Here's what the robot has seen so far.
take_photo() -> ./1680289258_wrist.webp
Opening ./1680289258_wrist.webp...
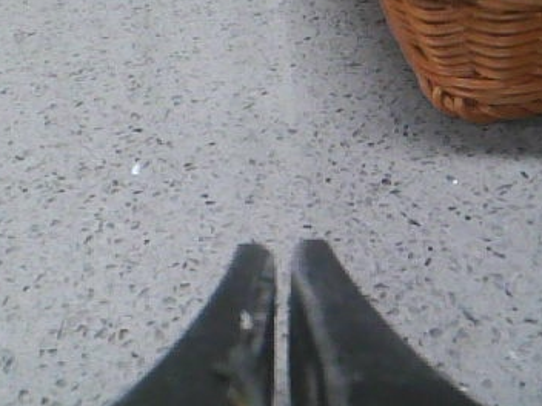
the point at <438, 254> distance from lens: 7.3 in
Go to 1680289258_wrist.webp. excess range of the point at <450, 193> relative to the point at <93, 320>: 1.2 in
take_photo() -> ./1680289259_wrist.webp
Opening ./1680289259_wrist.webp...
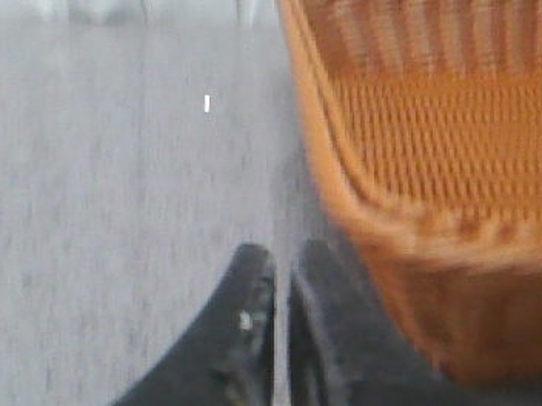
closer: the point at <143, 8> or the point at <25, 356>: the point at <25, 356>
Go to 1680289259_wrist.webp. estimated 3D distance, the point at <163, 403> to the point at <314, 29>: 16.7 in
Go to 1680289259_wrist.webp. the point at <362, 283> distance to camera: 11.8 in
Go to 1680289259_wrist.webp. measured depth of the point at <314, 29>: 18.7 in
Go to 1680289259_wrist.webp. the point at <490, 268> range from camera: 7.9 in
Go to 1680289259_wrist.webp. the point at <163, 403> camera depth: 2.8 in
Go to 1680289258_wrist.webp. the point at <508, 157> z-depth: 8.4 in
